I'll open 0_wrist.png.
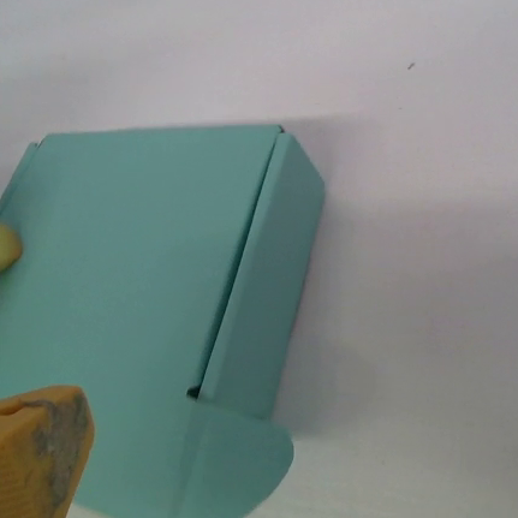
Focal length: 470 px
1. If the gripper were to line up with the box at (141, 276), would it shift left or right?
From the hand's current position, the box at (141, 276) is to the left.
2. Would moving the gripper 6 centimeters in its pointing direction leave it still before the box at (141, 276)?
yes
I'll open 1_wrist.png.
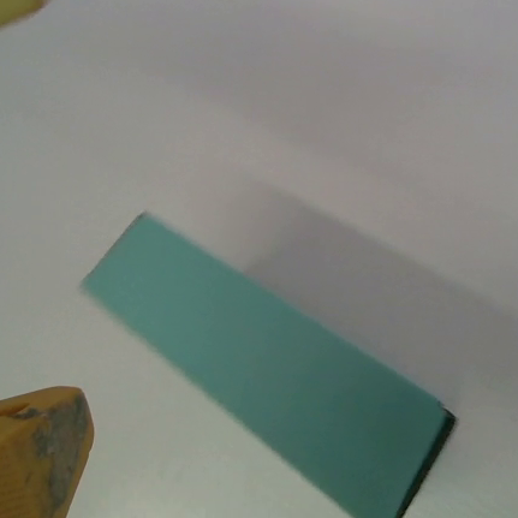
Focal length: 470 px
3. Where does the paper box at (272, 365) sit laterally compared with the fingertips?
With respect to the gripper tips, the lateral displacement of the paper box at (272, 365) is 1.9 centimeters to the left.
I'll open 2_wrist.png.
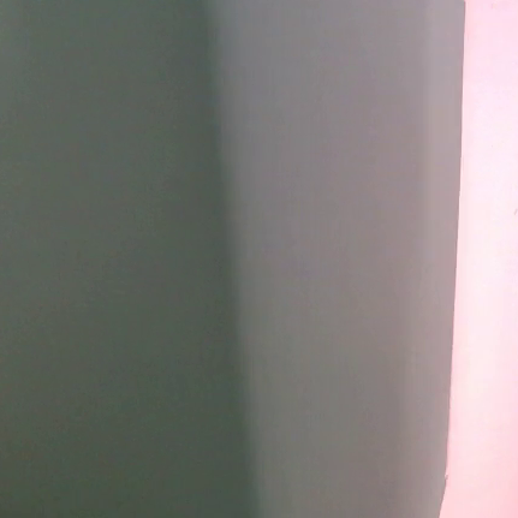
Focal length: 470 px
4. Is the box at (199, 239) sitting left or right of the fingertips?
To grasp the box at (199, 239), the jaws have to slide left.
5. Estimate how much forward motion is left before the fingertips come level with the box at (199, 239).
Measured along the approach axis, the fingertips are short of the box at (199, 239) by 3.0 centimeters.
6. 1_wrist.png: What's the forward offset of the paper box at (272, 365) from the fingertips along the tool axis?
Depth-wise, along the approach, the paper box at (272, 365) lies in front of the fingers by 6.1 centimeters.
